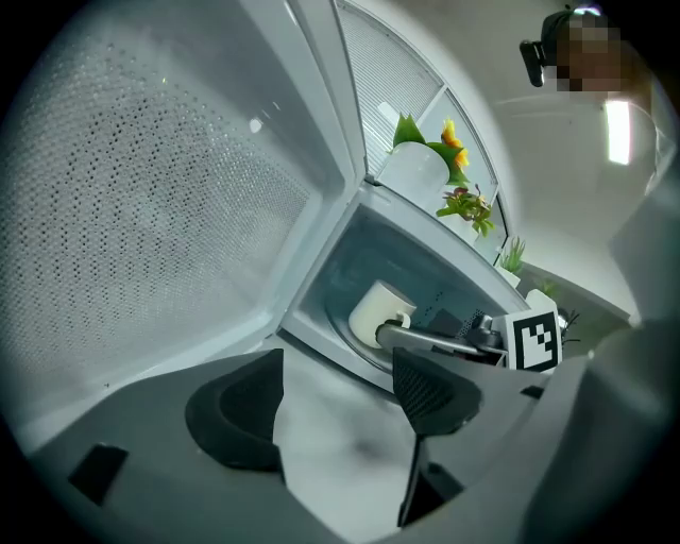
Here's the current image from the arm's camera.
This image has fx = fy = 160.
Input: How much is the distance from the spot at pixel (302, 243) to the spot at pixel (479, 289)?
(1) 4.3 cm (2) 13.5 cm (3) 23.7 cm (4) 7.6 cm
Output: 3
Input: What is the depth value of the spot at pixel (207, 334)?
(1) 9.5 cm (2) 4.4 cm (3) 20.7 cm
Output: 1
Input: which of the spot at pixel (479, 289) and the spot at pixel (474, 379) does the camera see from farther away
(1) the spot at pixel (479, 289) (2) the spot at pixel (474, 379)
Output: 1
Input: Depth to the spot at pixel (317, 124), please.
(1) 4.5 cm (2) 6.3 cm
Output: 2
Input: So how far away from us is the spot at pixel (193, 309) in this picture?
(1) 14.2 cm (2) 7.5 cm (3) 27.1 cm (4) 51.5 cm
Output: 2
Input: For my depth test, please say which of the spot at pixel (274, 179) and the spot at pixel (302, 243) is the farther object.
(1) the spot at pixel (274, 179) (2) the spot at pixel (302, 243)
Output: 2
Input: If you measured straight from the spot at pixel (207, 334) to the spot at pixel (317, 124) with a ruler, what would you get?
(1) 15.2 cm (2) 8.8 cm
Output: 1
